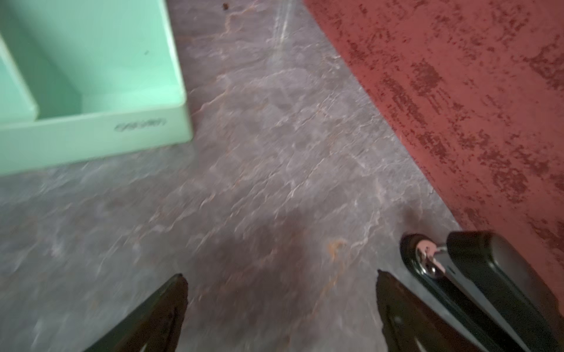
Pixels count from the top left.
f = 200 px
* **sideways and up-down TCP shift to the rack seen at (91, 134) (millimeters; count left and down as positive):** [+128, -50]
* **measured depth of the rack seen at (91, 134) (millimeters):** 134
